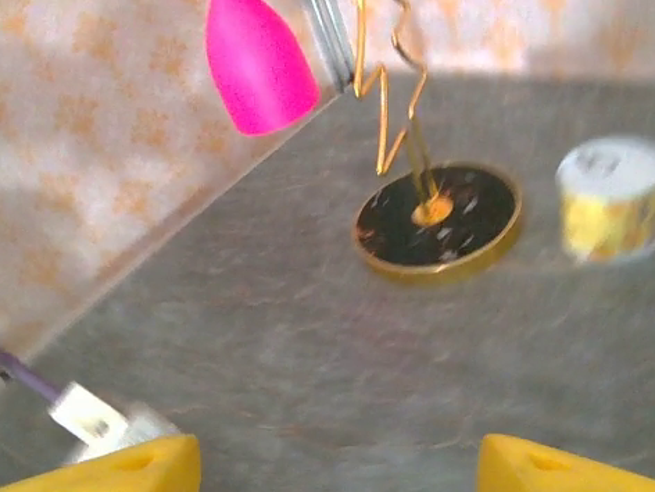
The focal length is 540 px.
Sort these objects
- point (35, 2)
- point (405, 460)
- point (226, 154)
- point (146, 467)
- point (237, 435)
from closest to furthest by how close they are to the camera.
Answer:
point (146, 467) < point (405, 460) < point (237, 435) < point (35, 2) < point (226, 154)

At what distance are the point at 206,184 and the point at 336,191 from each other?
0.25 metres

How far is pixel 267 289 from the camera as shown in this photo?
52.9 cm

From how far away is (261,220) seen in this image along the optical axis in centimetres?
62.8

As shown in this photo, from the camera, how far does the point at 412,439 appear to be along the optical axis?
357 mm

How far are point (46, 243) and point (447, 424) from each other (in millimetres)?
531

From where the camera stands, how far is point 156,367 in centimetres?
50.0

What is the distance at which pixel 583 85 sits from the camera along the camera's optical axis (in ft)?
1.99

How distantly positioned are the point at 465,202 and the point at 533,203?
0.06 meters

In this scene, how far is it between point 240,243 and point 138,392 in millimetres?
194

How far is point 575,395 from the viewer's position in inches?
13.42

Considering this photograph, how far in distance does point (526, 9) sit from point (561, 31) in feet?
0.16

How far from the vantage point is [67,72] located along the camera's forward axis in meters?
0.63

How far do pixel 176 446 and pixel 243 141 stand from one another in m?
0.76

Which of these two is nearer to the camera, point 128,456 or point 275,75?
point 128,456

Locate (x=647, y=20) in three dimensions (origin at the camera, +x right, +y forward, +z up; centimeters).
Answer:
(33.1, 55.4, 23.3)

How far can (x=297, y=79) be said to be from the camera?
17.62 inches

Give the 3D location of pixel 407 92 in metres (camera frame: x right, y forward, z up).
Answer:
(0.109, 0.745, 0.210)

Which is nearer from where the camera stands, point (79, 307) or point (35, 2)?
point (35, 2)

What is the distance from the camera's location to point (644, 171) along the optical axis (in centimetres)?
38.1

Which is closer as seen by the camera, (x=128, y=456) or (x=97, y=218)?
(x=128, y=456)

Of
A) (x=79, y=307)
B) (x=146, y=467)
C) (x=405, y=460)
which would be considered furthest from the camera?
(x=79, y=307)

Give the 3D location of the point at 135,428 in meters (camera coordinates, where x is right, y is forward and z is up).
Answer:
(-0.092, 0.258, -0.087)
